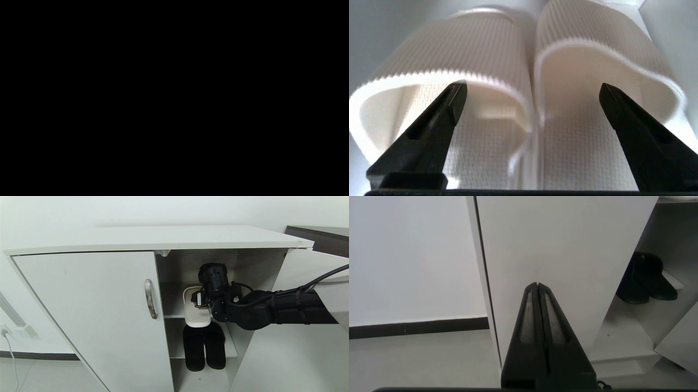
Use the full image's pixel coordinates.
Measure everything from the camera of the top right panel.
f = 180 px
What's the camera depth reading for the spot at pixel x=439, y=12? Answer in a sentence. From the lens, the spot at pixel x=439, y=12 is about 21.3 cm away.
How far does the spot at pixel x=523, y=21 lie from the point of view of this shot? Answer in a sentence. The spot at pixel x=523, y=21 lies at roughly 21.9 cm from the camera.
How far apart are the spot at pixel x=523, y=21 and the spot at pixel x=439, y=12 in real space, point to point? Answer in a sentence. The spot at pixel x=523, y=21 and the spot at pixel x=439, y=12 are 10.1 cm apart.
